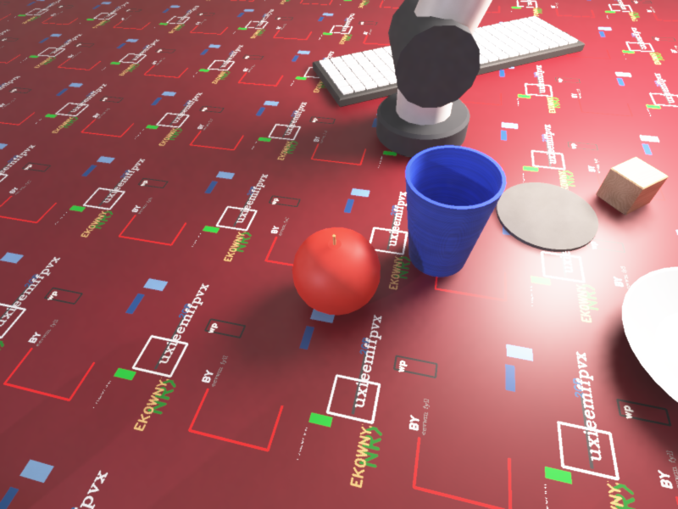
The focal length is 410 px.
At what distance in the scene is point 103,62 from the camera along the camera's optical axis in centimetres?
73.7

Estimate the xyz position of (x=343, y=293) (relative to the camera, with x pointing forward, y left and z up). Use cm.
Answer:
(33.3, -0.4, -3.2)

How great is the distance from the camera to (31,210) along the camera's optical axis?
1.605 ft

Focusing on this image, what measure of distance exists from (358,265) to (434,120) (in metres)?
0.27

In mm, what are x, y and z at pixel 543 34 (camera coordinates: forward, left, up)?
(703, -349, 375)

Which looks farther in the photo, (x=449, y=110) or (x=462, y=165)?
(x=449, y=110)

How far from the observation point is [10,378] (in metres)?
0.35

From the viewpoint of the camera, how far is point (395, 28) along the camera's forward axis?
1.540 feet

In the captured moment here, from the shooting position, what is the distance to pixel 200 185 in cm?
50.7

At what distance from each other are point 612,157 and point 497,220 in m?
0.20

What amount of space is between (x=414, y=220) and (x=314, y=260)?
0.312 feet

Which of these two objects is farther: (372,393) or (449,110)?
(449,110)

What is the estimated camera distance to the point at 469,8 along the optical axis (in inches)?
16.17

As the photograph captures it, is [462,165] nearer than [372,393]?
No

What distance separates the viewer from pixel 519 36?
0.70 meters

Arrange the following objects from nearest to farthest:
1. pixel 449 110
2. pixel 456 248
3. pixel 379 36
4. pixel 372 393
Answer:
pixel 372 393
pixel 456 248
pixel 449 110
pixel 379 36

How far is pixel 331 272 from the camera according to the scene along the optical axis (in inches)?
12.97

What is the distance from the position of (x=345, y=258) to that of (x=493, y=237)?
0.19 meters

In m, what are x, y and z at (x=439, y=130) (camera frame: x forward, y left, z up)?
(0.503, -0.122, 0.151)

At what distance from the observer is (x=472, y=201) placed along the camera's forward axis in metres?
0.39

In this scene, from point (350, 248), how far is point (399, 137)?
0.23m

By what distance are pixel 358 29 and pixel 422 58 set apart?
42.0 centimetres

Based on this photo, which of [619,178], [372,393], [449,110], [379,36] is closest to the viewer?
[372,393]
